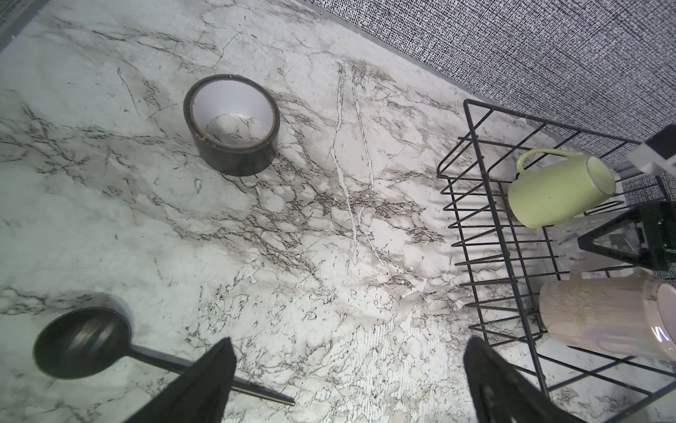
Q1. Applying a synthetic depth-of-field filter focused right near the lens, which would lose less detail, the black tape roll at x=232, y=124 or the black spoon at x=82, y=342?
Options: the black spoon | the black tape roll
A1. the black spoon

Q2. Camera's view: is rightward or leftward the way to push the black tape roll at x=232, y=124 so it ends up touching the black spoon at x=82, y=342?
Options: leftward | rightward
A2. leftward

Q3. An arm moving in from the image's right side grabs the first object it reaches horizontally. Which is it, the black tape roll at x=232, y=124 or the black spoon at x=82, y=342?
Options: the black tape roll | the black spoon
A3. the black tape roll

